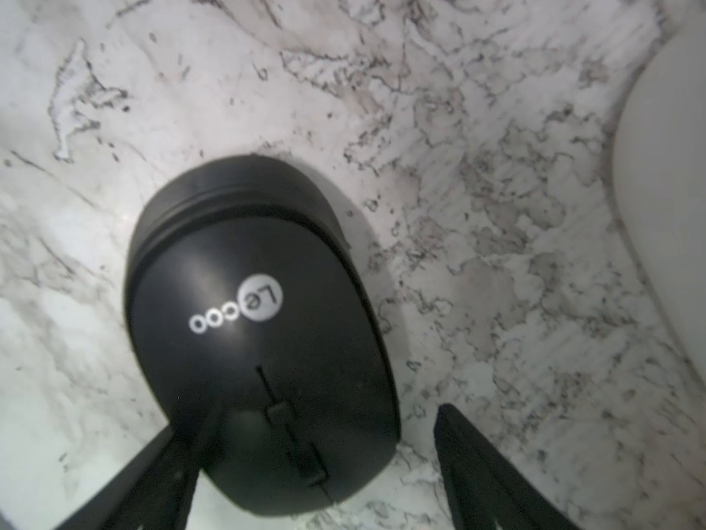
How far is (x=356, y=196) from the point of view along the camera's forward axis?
9.6cm

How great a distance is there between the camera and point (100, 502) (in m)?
0.057

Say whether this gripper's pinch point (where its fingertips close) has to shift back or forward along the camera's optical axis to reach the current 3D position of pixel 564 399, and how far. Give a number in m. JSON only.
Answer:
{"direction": "forward", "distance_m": 0.023}

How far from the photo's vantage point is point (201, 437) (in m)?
0.073

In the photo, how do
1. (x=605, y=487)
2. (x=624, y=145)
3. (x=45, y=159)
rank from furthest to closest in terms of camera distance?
(x=605, y=487)
(x=624, y=145)
(x=45, y=159)

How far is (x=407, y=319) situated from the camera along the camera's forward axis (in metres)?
0.105

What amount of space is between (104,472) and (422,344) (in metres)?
0.114

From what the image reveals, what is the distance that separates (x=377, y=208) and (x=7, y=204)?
113mm

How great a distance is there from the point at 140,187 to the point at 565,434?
16.8 cm

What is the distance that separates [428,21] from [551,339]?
0.109 m

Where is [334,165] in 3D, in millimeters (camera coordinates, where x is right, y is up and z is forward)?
(-6, 30, 94)

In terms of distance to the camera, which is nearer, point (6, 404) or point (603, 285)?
point (6, 404)

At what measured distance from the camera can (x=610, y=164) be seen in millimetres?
111

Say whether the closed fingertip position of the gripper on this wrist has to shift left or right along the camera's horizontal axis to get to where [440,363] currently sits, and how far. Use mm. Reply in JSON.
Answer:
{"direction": "right", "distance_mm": 39}

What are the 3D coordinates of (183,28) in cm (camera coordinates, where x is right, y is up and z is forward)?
(-5.0, 6.5, 8.2)

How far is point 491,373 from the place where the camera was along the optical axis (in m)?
0.112

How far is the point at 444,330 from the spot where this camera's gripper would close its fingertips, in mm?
50

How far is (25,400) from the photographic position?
8.5 cm

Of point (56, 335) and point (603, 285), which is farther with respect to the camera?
point (603, 285)

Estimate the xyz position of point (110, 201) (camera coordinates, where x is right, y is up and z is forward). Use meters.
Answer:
(-0.074, 0.018, 0.083)

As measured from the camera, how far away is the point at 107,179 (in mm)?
82

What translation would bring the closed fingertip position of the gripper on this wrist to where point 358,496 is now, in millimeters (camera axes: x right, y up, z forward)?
(10, -29, 13)

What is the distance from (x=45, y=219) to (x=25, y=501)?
8.7 cm

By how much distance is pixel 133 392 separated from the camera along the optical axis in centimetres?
9.1

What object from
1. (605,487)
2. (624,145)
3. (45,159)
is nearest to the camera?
(45,159)

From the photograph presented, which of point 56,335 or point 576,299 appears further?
point 576,299

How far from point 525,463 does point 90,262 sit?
16.4cm
